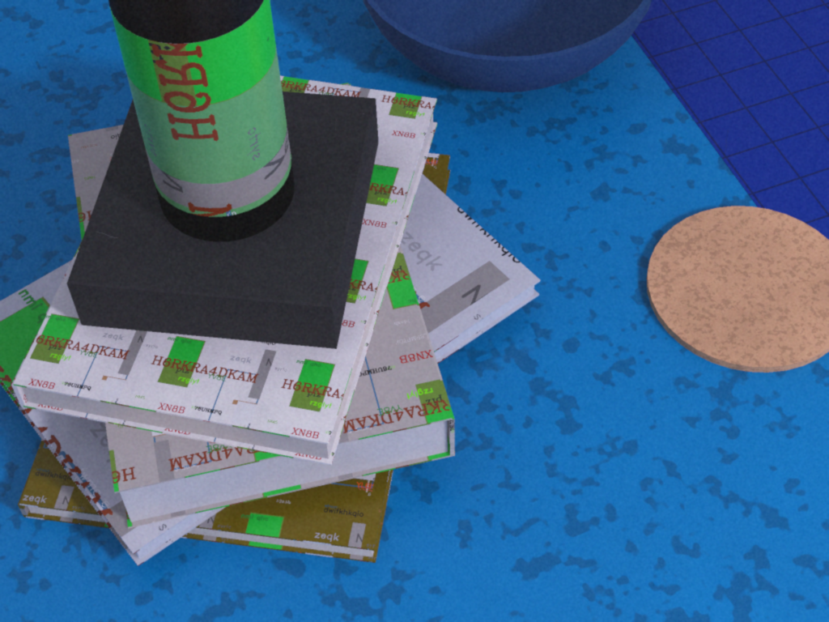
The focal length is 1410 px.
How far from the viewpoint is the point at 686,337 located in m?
0.628

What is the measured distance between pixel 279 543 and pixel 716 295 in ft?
0.751

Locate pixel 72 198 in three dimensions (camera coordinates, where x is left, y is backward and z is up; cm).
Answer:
(16.9, -69.4, 5.6)

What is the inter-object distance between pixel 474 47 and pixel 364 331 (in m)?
0.239

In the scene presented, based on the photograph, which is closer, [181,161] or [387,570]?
[181,161]

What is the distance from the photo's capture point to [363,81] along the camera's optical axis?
2.424 ft

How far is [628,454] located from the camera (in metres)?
0.597

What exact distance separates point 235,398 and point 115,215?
9.0cm

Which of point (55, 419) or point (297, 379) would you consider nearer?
point (297, 379)

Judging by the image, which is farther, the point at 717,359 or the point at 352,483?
the point at 717,359

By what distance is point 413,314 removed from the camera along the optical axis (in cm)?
58.1

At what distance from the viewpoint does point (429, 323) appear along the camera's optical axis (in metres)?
0.613

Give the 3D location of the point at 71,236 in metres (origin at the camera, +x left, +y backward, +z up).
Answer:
(0.165, -0.679, 0.036)

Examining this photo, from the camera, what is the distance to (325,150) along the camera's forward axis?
0.577 m

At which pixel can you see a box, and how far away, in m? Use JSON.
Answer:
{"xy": [246, 274], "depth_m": 0.538}

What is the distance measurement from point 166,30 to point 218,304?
11.6 centimetres

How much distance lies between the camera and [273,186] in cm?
53.9

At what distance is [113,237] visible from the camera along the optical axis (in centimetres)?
55.1
